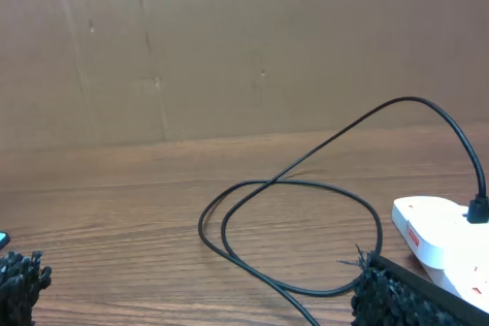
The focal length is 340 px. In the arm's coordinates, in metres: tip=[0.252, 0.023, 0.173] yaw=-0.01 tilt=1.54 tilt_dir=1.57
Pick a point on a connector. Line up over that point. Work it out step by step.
Connector: at (480, 205)
Spot straight below the gripper: below the image
Gap right in the image ≈ 0.223 m
Gap up in the image ≈ 0.166 m
Image right, in the arm's axes = (cos(yaw), sin(yaw)) = (cos(-0.01), sin(-0.01)) = (1.000, -0.010)
Image up, in the arm's axes = (-sin(yaw), cos(yaw)) = (0.010, 1.000)
Move = gap right × image right + gap up × image up = 0.223 × (1.000, -0.010) + 0.166 × (0.010, 1.000) = (0.225, 0.164) m
Target = tip + move = (0.252, 0.023) + (0.225, 0.164) = (0.477, 0.187) m
Distance to move = √(0.225² + 0.164²) = 0.278 m
Lined up already (within 0.02 m)? 0.278 ≥ 0.02, so no
